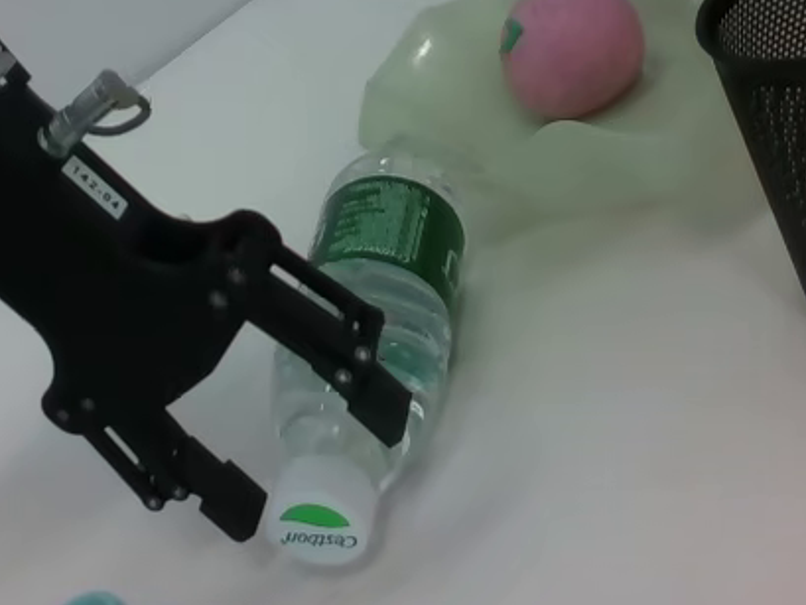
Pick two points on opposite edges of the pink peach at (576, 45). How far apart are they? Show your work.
True size ≈ 6.3 cm
Endpoints: (500, 50), (646, 42)
Size in pixels = √((646 − 500)² + (50 − 42)²) = 146 px
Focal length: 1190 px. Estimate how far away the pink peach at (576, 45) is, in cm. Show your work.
Depth = focal length × true size ÷ size in pixels = 1190 × 6.3 ÷ 146 = 51.3 cm
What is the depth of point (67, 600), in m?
0.439
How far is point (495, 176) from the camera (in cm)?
46.0
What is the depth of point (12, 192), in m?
0.323
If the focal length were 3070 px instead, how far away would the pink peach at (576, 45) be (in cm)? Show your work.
Depth = focal length × true size ÷ size in pixels = 3070 × 6.3 ÷ 146 = 132.5 cm
